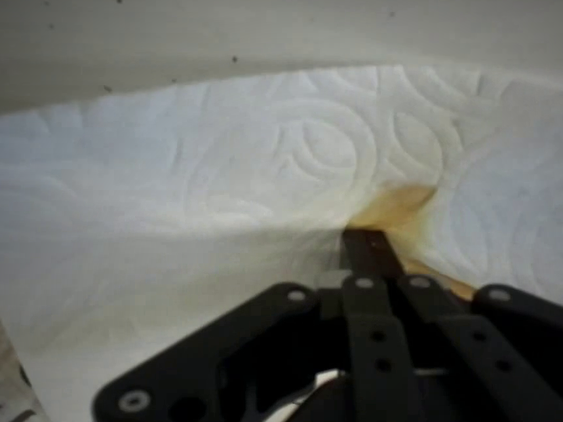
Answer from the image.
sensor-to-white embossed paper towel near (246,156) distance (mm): 139
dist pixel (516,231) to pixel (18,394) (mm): 157
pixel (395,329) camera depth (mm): 99
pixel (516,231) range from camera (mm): 152
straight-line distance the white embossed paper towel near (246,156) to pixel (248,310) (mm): 47
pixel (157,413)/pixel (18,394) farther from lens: pixel (18,394)
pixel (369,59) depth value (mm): 127
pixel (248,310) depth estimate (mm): 113
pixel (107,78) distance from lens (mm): 140
